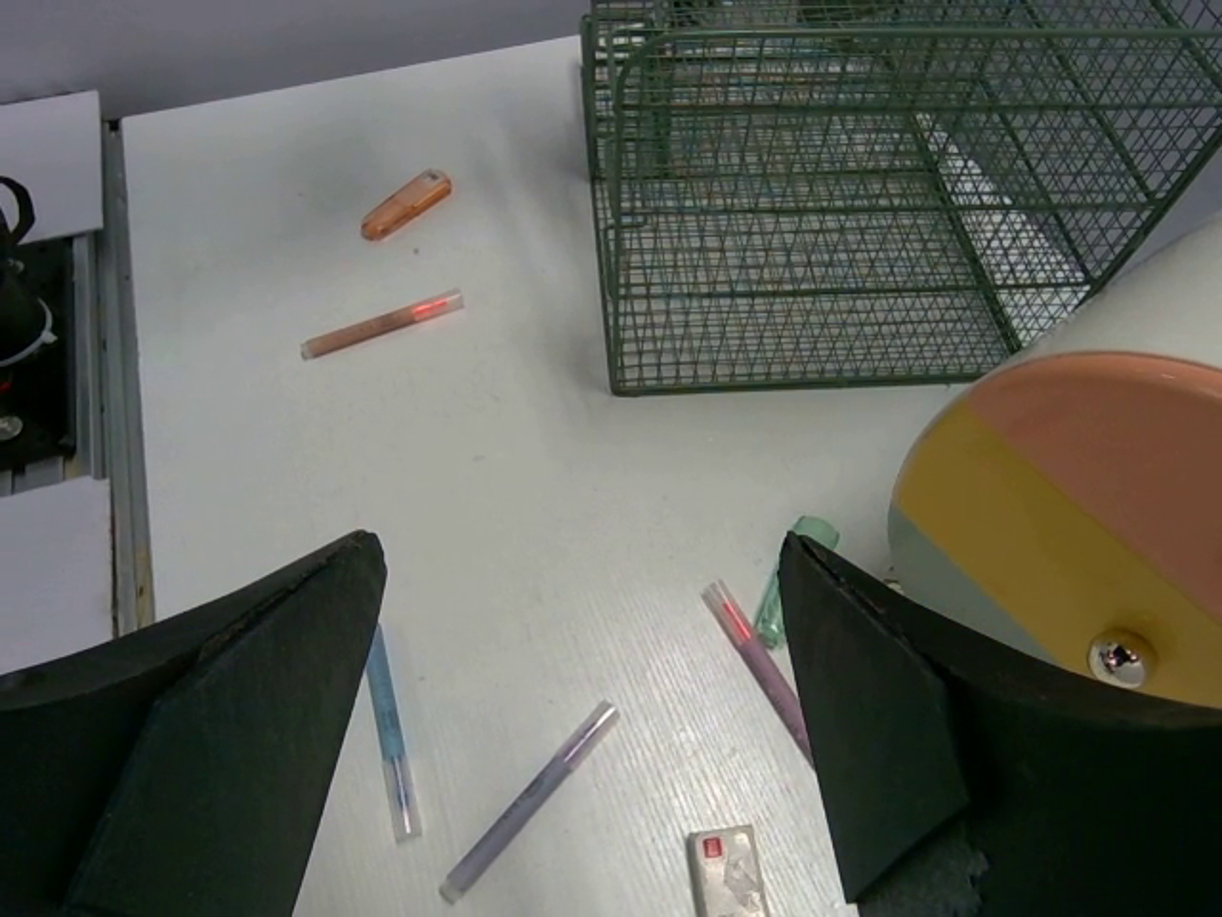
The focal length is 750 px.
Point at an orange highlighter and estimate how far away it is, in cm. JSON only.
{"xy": [430, 186], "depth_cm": 60.8}
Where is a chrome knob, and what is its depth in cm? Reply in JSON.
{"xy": [1121, 658], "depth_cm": 28.4}
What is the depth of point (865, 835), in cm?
10.2
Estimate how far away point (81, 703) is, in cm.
6.7
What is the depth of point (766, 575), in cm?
44.9
